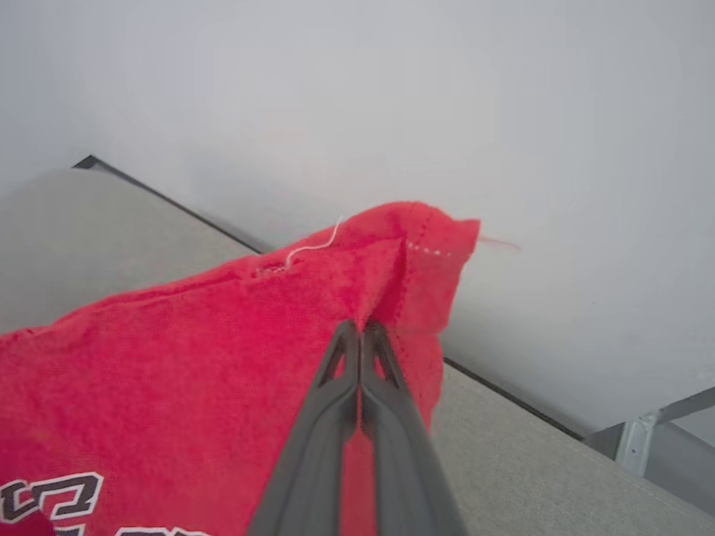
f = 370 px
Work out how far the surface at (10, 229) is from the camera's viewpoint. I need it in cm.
roughly 41.1 cm
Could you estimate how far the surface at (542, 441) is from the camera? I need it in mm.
roughly 302 mm
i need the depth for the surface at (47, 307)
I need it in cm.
roughly 34.6 cm
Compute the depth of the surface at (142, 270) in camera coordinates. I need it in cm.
roughly 37.8 cm
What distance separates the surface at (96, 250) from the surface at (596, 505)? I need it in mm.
roughly 520 mm
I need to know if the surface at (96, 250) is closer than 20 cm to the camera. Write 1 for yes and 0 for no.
0
